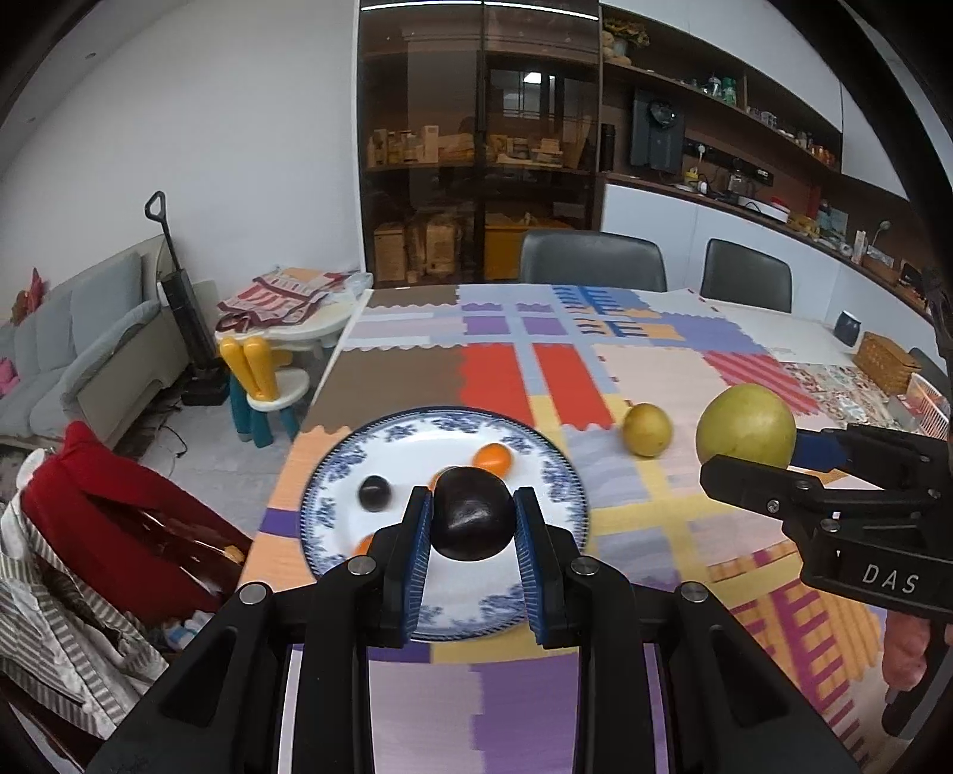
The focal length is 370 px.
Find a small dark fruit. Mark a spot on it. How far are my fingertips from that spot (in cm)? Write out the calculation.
Where the fingertips would meet: pixel (471, 500), depth ≈ 13.1 cm
Small dark fruit: pixel (475, 509), depth ≈ 10.1 cm
Forward = object depth - fingertip depth = 10.1 - 13.1 = -3.0 cm
Right of the fingertips ≈ 0.1 cm
Down from the fingertips ≈ -0.5 cm
Distance = √(forward² + right² + down²) = √((-3.0)² + 0.1² + (-0.5)²) = 3.0 cm
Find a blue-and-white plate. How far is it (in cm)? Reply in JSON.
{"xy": [468, 598], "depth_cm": 20.6}
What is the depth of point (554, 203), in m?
1.261
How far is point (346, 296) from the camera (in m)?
1.232
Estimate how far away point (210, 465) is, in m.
1.216
